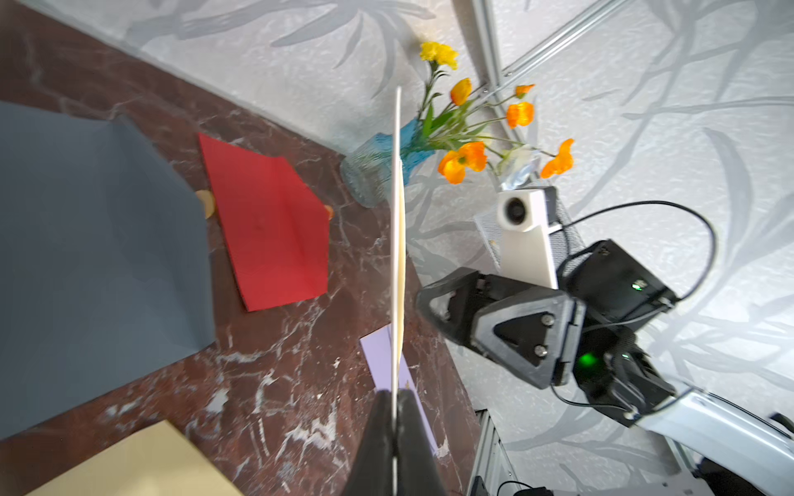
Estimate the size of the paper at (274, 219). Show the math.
Actual size ≈ 21.8 cm
Edge pixels: (257, 154), (296, 301)
Size in the image = √((296 - 257)² + (301 - 154)²) = 152 px
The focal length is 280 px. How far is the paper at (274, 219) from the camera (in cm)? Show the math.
Depth = focal length · actual size / size in the image = 280 · 21.8 / 152 = 40.2 cm
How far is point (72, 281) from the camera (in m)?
0.20
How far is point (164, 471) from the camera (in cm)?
19.8
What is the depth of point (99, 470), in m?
0.18
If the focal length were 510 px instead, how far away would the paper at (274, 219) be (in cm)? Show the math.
Depth = focal length · actual size / size in the image = 510 · 21.8 / 152 = 73.1 cm
